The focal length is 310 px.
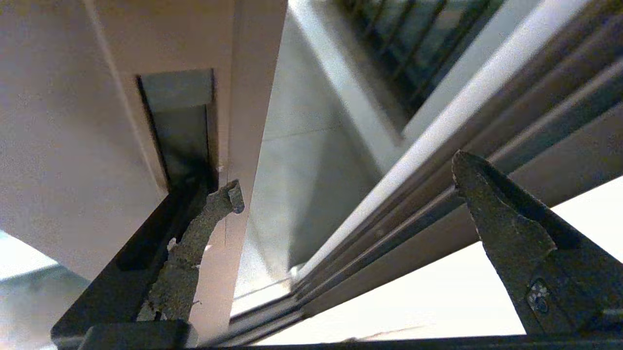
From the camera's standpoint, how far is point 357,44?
1.384 metres

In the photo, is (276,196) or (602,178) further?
(276,196)

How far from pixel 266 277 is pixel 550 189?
101.6 cm

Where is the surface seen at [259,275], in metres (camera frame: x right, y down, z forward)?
(-0.198, 0.358, 1.150)

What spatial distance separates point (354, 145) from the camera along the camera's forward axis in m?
1.497

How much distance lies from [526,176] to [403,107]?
3.459ft

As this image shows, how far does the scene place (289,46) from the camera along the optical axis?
161.8cm

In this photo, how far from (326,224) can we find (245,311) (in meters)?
0.449

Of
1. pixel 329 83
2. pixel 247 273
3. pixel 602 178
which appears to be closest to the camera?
pixel 602 178

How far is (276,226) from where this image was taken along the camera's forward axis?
123.9cm

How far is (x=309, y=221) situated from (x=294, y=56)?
87.5 cm

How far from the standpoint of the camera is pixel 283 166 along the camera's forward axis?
1352 millimetres

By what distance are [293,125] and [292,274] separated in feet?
2.178

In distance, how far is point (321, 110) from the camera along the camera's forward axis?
5.015 feet

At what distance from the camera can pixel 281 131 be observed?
141.9 centimetres

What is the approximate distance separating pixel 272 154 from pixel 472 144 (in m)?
1.094

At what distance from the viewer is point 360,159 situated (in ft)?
4.835

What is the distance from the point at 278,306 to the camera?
3.662ft

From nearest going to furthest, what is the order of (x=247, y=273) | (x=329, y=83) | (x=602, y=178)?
1. (x=602, y=178)
2. (x=247, y=273)
3. (x=329, y=83)

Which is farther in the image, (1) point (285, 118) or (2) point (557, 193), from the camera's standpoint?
(1) point (285, 118)

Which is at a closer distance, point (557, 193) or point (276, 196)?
point (557, 193)

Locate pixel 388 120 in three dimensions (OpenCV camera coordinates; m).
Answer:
(0.292, -0.224, 1.246)

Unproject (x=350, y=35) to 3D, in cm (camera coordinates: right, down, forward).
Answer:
(16.1, -63.1, 139.8)
